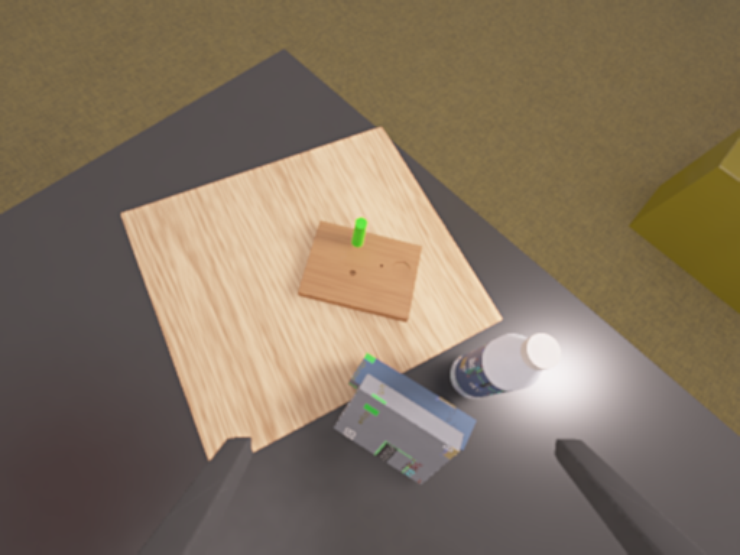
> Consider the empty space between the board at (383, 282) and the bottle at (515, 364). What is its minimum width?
0.079 meters
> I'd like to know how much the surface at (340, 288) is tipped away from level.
0 deg
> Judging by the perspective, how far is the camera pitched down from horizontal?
68 deg
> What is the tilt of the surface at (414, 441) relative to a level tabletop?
59 deg
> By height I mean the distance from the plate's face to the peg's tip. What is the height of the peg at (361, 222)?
0.054 meters
